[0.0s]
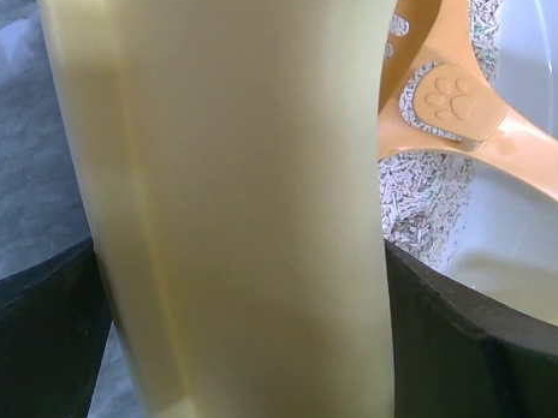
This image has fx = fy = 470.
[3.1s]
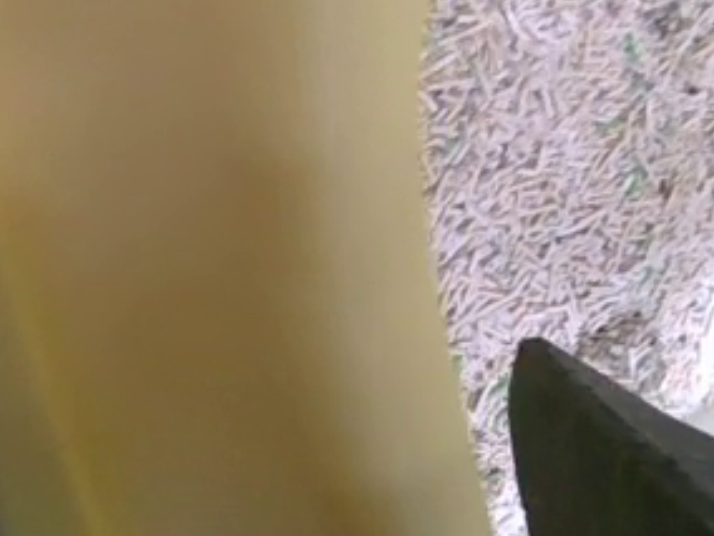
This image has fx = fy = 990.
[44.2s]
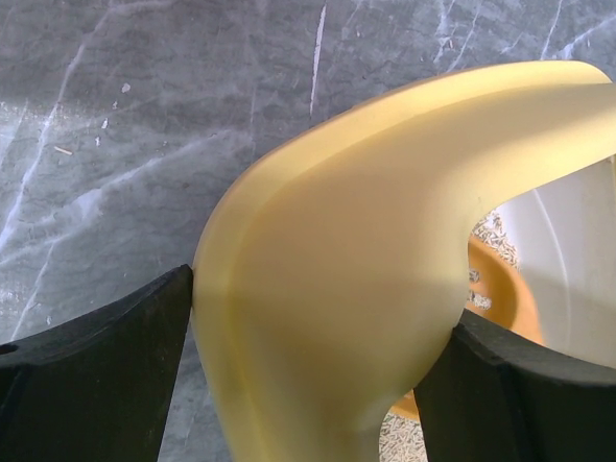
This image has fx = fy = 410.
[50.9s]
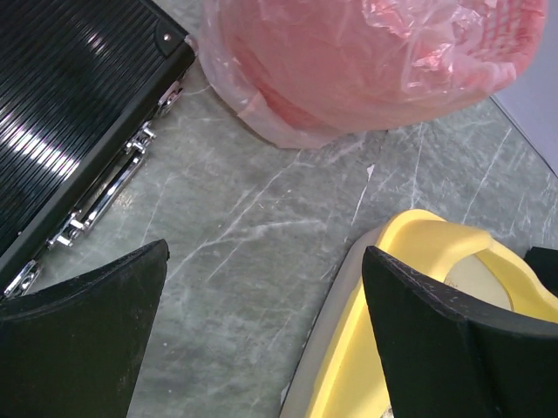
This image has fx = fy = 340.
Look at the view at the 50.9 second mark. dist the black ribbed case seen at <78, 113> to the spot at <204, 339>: 233 mm.
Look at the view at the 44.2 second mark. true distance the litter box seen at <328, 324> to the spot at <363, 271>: 18 mm.
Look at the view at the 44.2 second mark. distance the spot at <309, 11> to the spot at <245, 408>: 213 mm.
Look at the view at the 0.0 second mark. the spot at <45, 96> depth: 170 mm.
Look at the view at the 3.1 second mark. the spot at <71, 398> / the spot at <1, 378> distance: 9 mm.
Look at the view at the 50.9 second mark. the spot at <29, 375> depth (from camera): 68 mm.
